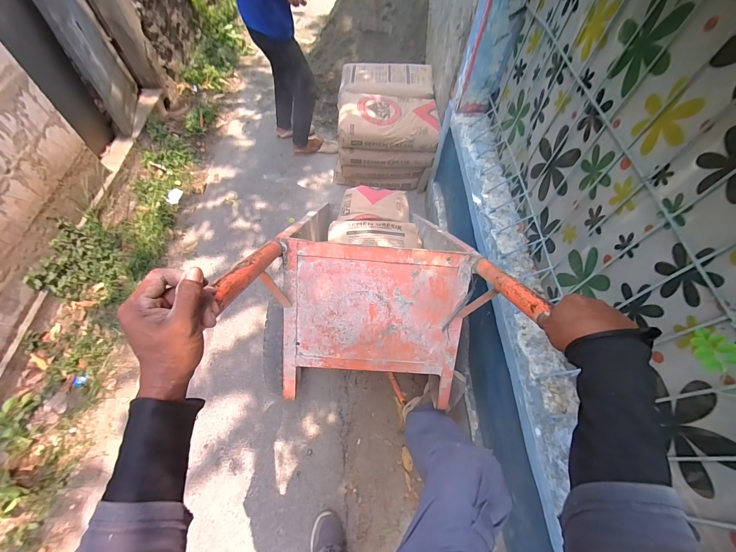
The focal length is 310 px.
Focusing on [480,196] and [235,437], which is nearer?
[480,196]

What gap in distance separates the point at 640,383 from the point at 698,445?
1.465 ft

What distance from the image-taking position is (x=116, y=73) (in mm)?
1838

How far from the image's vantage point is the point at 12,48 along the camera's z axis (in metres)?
1.245

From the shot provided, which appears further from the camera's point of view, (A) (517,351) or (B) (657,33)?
(A) (517,351)

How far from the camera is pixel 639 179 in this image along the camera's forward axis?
644mm

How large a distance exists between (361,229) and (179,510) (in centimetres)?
97.9

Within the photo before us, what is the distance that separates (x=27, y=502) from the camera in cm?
112.0

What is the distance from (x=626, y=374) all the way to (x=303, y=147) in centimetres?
209.8

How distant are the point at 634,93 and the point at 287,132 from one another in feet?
6.189

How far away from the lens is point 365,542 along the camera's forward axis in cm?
113.8

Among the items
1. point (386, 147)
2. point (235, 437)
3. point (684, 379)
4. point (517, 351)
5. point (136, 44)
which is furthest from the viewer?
point (136, 44)

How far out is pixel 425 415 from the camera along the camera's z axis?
0.941 metres

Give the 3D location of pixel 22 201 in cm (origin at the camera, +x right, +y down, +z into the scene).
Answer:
(-146.1, -31.6, 131.2)

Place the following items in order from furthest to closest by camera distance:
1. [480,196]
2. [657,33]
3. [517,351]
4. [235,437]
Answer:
[235,437]
[480,196]
[517,351]
[657,33]

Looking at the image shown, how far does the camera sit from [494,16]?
1.076 meters

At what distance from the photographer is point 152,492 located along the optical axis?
29.9 centimetres

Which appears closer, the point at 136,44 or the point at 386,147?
the point at 386,147

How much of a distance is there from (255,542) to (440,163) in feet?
5.905

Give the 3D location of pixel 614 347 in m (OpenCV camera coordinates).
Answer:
(0.238, 0.069, 0.300)

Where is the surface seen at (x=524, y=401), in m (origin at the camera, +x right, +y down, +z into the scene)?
(0.408, 0.326, 0.810)

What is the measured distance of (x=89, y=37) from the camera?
1628 mm

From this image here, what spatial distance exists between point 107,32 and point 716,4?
262.1 cm
